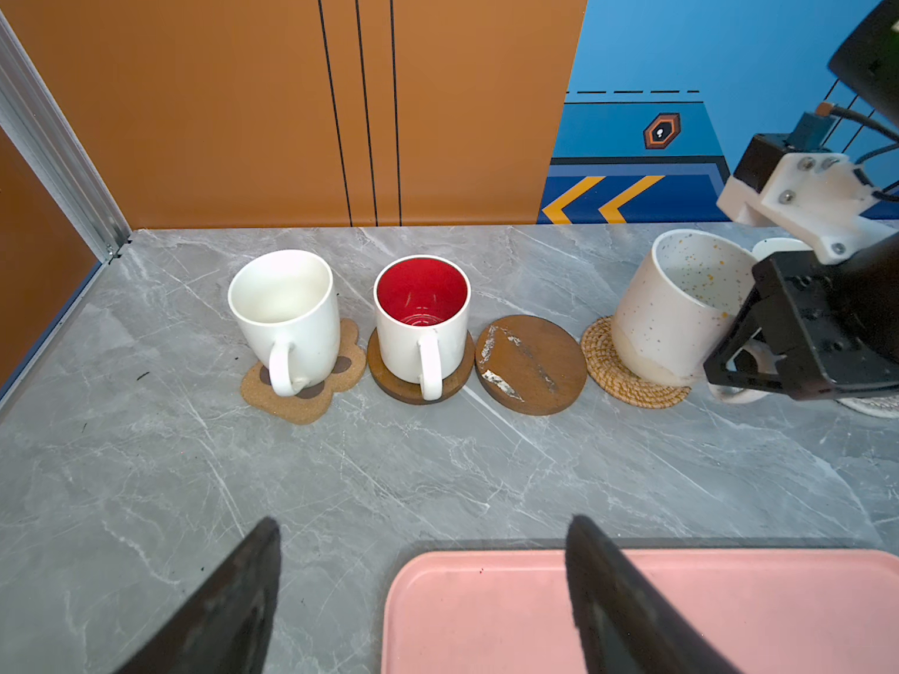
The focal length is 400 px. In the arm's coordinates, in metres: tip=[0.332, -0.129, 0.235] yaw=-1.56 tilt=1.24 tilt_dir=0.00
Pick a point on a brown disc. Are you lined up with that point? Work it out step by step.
Brown disc: at (393, 390)
Where the gripper would land, going straight down: (409, 661)
Gap right in the image ≈ -0.017 m
Gap up in the image ≈ 0.183 m
Image right, in the arm's axes = (cos(yaw), sin(yaw)) = (cos(-1.56), sin(-1.56)) = (0.011, -1.000)
Image up, in the arm's axes = (-sin(yaw), cos(yaw)) = (1.000, 0.011)
Move = gap right × image right + gap up × image up = -0.017 × (0.011, -1.000) + 0.183 × (1.000, 0.011) = (0.183, 0.019) m
New position = tip + move = (0.332, -0.129) + (0.183, 0.019) = (0.515, -0.110) m
Length of the move = √(0.183² + 0.019²) = 0.184 m
Lined up (within 0.02 m)? 0.184 ≥ 0.02, so no
